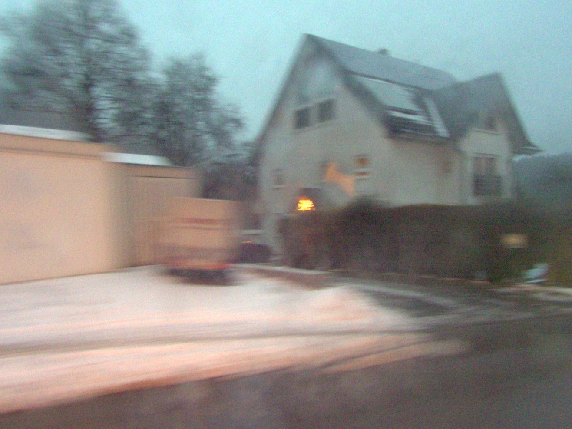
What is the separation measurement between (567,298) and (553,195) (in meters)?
2.35

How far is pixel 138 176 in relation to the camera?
9596 millimetres

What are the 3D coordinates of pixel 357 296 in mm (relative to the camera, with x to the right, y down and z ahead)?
(1113, 1257, 6818)

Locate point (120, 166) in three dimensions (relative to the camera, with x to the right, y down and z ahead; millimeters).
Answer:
(-3692, -1023, 9285)

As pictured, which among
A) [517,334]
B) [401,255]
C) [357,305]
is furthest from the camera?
[401,255]

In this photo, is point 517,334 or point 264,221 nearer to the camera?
point 517,334

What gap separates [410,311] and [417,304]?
65cm

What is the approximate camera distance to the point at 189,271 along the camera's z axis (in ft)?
25.8

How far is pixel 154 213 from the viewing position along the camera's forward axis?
9.91 metres

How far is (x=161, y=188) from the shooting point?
397 inches

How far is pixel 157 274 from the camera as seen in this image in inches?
311

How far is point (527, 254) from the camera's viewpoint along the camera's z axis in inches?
415

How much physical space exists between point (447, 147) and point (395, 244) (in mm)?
9653

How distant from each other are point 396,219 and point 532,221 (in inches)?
127

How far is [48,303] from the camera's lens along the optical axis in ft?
19.0

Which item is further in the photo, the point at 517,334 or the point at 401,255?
the point at 401,255

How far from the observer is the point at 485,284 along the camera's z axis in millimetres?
10626

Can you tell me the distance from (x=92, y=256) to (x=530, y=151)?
2443cm

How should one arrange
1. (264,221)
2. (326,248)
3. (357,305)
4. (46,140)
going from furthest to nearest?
(264,221) > (326,248) > (46,140) > (357,305)

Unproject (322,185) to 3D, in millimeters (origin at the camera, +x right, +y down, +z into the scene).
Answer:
(1779, -1373, 21801)

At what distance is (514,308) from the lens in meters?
8.08

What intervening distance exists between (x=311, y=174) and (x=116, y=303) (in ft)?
56.6

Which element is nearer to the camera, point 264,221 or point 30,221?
point 30,221
